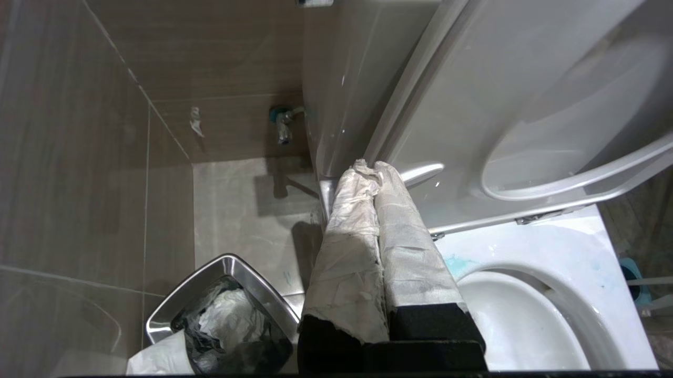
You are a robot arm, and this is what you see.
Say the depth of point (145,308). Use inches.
Approx. 19.7 inches
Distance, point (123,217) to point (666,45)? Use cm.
Approx. 60.2 centimetres
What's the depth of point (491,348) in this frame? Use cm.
Approx. 54.8 centimetres
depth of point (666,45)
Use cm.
Approx. 26.3 centimetres
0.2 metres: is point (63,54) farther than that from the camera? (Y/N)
Y
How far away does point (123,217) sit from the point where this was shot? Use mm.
Approx. 462 millimetres
